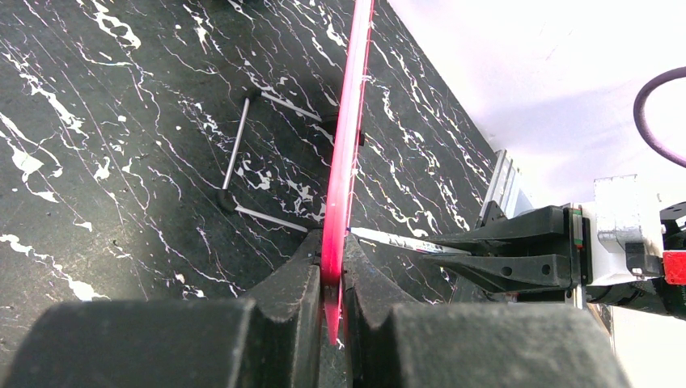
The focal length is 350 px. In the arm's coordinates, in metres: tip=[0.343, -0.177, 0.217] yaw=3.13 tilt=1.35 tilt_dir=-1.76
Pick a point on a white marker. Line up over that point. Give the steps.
White marker: at (417, 244)
Where the gripper would land: (184, 293)
Gap right in the picture ≈ 0.173 m
Gap up in the picture ≈ 0.049 m
Picture right, in the arm's axes = (cos(yaw), sin(yaw)) = (cos(3.13), sin(3.13)) = (-1.000, 0.012)
Picture up, in the arm's axes = (-sin(yaw), cos(yaw)) = (-0.012, -1.000)
Move = gap right * picture right + gap up * picture up = 0.173 * (-1.000, 0.012) + 0.049 * (-0.012, -1.000) = (-0.174, -0.047) m
Goal = tip + move = (0.343, -0.177) + (-0.174, -0.047) = (0.169, -0.224) m
Distance to move = sqrt((-0.174)^2 + (-0.047)^2) = 0.180 m
Lined up before moving (within 0.02 m)? 0.180 >= 0.02, so no
